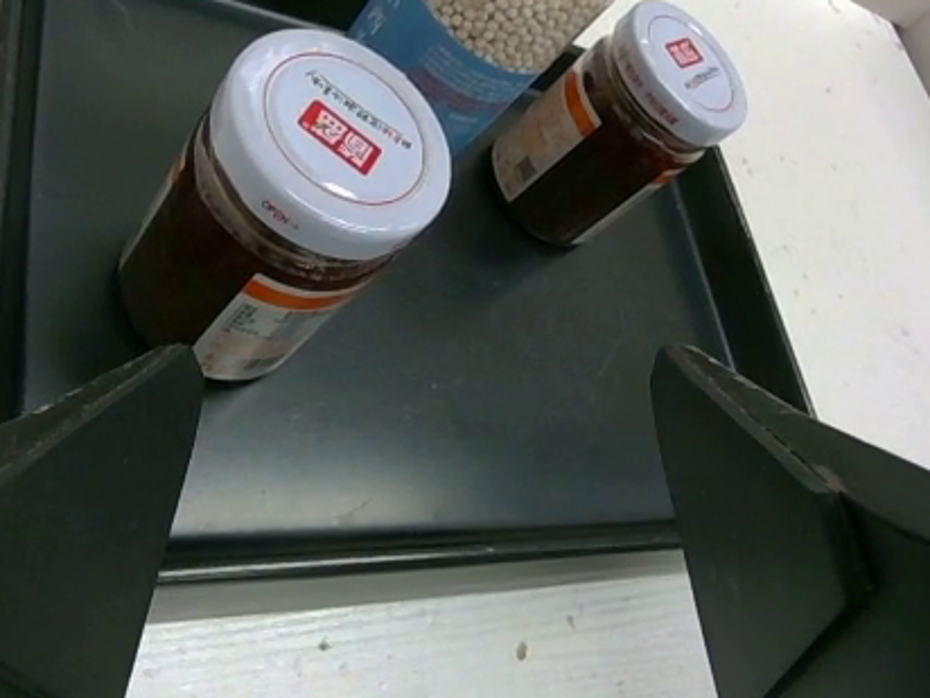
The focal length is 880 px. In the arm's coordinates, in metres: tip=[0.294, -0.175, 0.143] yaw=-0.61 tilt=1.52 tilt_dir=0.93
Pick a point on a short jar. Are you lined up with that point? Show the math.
Short jar: at (314, 166)
Going straight down, the gripper lands at: (165, 566)
Offset right in the picture ≈ -0.011 m (as if seen from straight overhead; perspective puts the point's pixel right of the landing spot)
Offset up in the picture ≈ 0.064 m
Picture right, in the arm's axes = (cos(yaw), sin(yaw)) = (cos(-0.61), sin(-0.61)) = (0.820, -0.573)
Picture up, in the arm's axes = (-sin(yaw), cos(yaw)) = (0.573, 0.820)
Move = offset right * picture right + offset up * picture up = -0.011 * (0.820, -0.573) + 0.064 * (0.573, 0.820) = (0.028, 0.059) m
Goal = tip + move = (0.294, -0.175) + (0.028, 0.059) = (0.322, -0.116) m
Length of the move = sqrt(0.028^2 + 0.059^2) = 0.065 m
Lined up (within 0.02 m)? 0.065 >= 0.02, so no
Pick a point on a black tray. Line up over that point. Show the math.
Black tray: at (434, 430)
Going straight down, the gripper lands at: (165, 566)
Offset right in the picture ≈ 0.083 m
Offset up in the picture ≈ 0.061 m
Picture right, in the arm's axes = (cos(yaw), sin(yaw)) = (cos(-0.61), sin(-0.61)) = (0.820, -0.573)
Picture up, in the arm's axes = (-sin(yaw), cos(yaw)) = (0.573, 0.820)
Move = offset right * picture right + offset up * picture up = 0.083 * (0.820, -0.573) + 0.061 * (0.573, 0.820) = (0.103, 0.002) m
Goal = tip + move = (0.294, -0.175) + (0.103, 0.002) = (0.397, -0.173) m
Length of the move = sqrt(0.103^2 + 0.002^2) = 0.103 m
Lined up before the move (within 0.02 m)? 0.103 >= 0.02, so no
